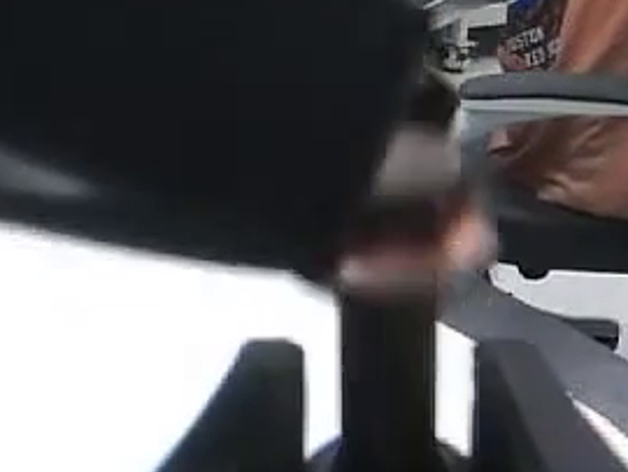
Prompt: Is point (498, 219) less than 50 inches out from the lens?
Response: no

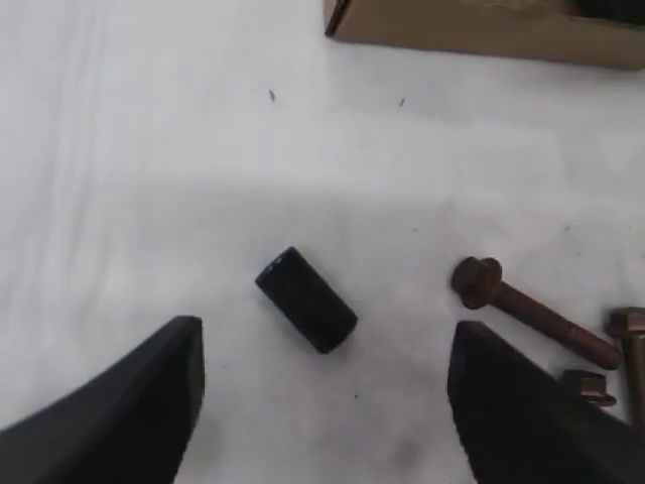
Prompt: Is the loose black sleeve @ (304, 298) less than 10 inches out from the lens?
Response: yes

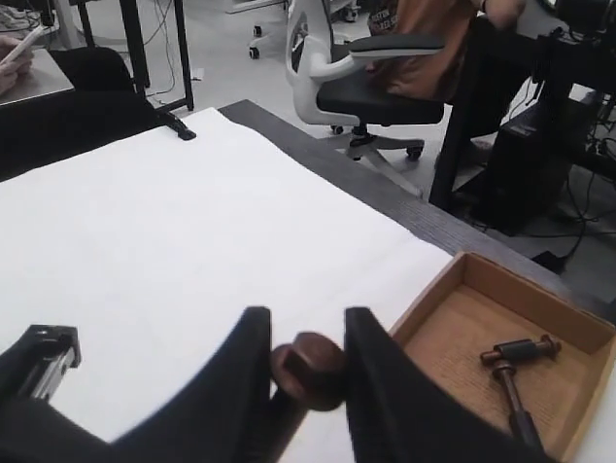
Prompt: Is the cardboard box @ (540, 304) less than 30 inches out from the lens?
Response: yes

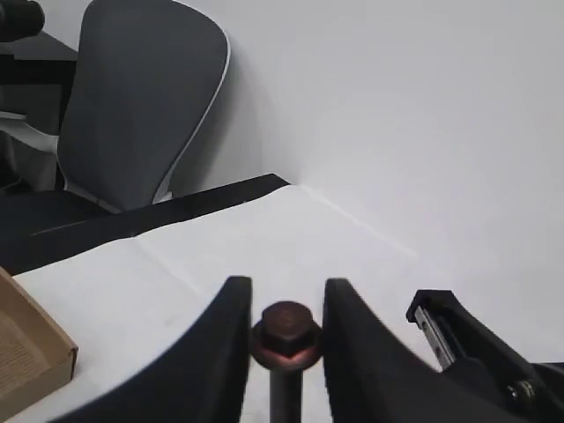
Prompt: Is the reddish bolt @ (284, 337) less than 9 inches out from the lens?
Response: yes

